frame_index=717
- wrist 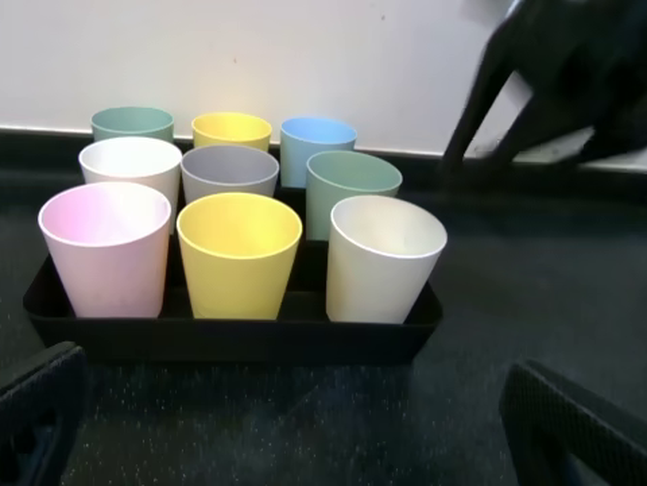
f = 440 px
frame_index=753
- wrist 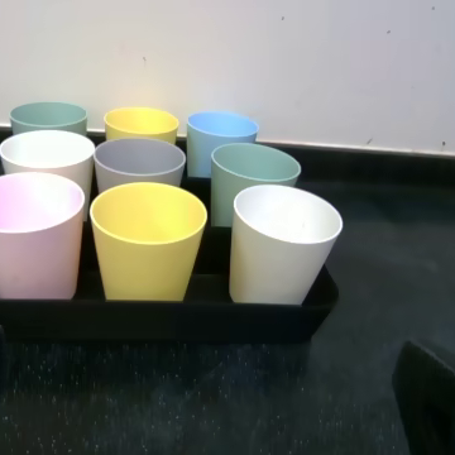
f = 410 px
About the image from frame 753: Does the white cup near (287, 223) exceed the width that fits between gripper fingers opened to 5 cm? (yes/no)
yes
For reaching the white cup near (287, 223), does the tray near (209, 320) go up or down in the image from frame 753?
up
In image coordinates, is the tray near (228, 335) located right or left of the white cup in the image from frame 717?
left
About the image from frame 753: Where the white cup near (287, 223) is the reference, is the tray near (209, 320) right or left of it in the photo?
left
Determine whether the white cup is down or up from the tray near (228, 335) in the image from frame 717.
up
